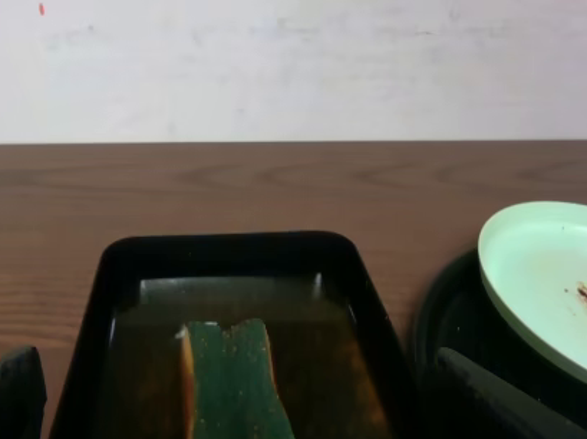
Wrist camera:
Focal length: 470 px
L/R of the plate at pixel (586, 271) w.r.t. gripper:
Right.
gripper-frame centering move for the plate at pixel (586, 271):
Right 10.4 inches / down 4.9 inches.
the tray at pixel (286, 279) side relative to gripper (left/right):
Right.
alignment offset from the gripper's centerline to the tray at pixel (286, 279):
Right 1.6 inches / down 5.6 inches.
